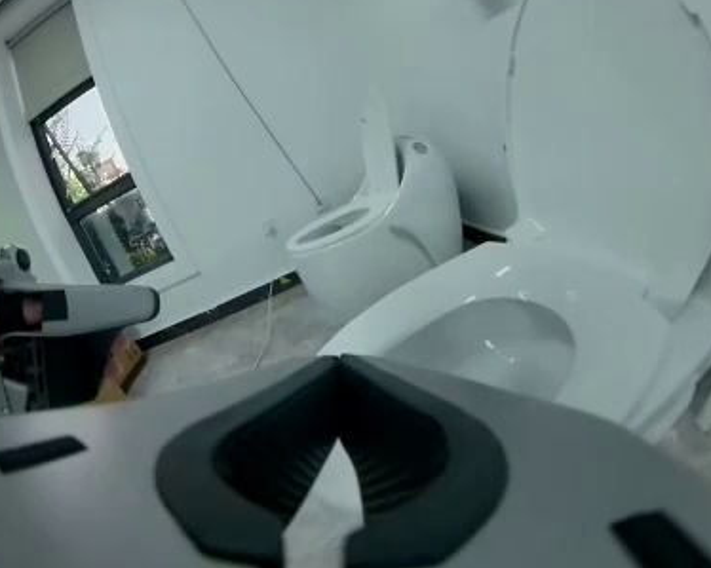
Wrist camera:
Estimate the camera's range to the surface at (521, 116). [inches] 15.1 inches
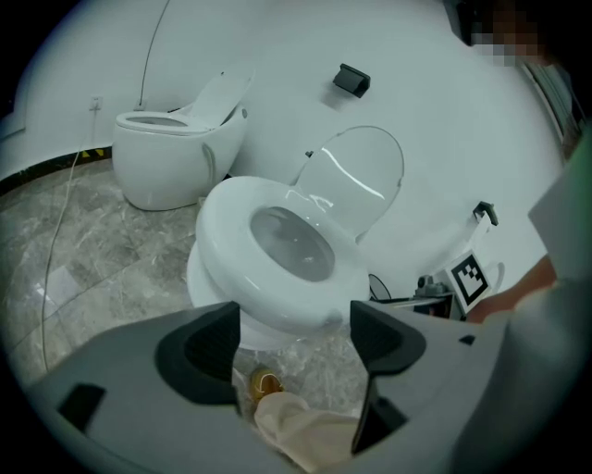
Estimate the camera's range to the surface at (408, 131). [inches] 20.7 inches
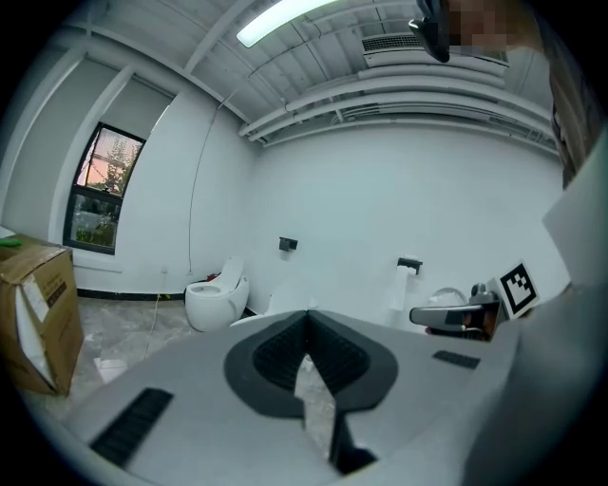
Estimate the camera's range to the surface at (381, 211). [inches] 43.8 inches
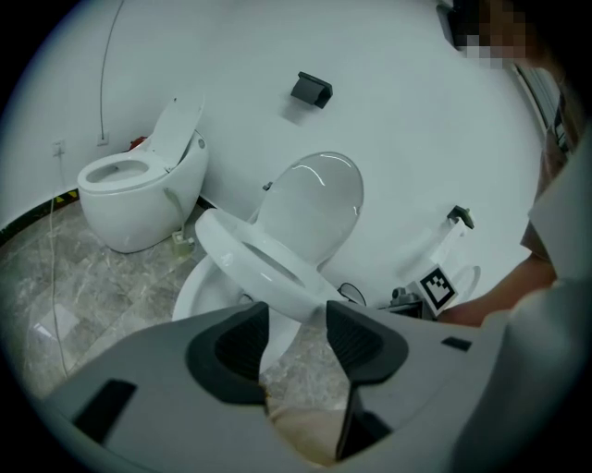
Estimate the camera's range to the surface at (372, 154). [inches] 24.0 inches
